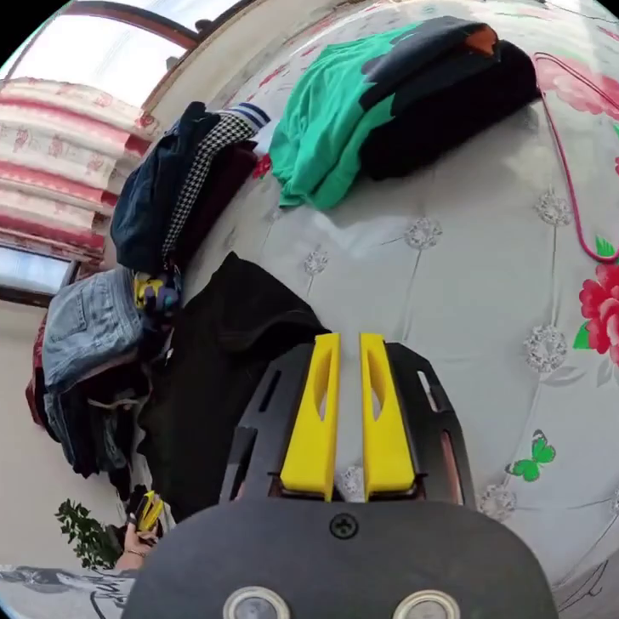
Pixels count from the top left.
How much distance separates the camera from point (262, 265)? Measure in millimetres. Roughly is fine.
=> 340
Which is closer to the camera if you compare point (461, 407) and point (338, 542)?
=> point (338, 542)
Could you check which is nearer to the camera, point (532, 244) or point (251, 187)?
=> point (532, 244)
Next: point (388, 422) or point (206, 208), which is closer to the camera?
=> point (388, 422)
